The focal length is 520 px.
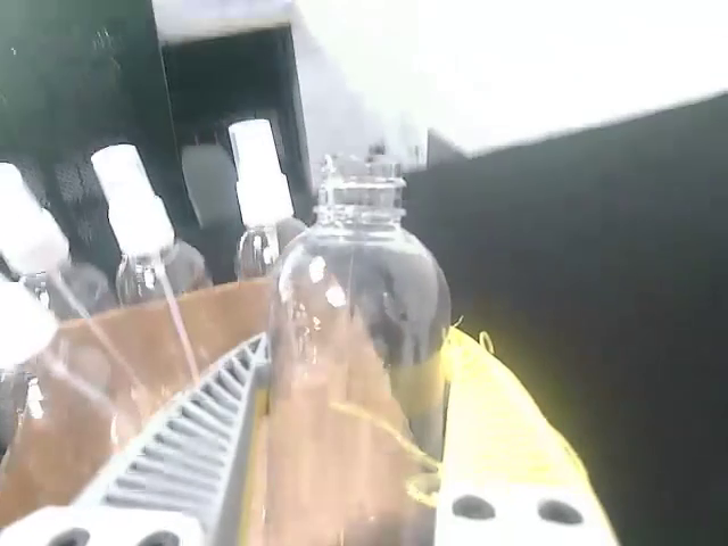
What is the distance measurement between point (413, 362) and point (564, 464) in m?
0.033

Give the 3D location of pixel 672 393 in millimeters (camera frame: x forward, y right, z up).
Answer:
(293, 181, -72)

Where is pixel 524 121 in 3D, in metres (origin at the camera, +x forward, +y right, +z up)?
(1.174, 0.392, 0.328)

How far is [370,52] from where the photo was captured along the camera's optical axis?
163.6 cm

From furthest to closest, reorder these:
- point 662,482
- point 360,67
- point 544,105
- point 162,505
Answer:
point 360,67 > point 544,105 > point 662,482 > point 162,505

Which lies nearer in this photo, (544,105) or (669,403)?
(669,403)

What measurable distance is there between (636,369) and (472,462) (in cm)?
27.3

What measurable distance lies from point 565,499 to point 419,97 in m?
1.747

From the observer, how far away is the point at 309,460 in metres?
0.106

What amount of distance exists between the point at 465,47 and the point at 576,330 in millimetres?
1223

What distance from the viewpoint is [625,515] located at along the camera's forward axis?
0.236 metres

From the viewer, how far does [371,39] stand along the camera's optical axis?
1619 millimetres

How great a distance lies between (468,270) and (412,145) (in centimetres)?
141.6

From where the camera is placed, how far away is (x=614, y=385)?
303mm

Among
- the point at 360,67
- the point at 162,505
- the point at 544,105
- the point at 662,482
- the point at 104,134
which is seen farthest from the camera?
the point at 360,67

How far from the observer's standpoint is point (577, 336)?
0.343 meters

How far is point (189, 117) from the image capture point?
3.581 feet

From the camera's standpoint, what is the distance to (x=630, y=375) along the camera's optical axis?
308 mm

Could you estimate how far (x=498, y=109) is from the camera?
1279 millimetres

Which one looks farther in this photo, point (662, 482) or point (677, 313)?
point (677, 313)

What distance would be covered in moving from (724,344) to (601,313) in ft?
0.235

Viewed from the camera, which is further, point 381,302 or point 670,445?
point 670,445

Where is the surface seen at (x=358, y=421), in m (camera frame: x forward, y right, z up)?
(0.104, 0.001, -0.031)
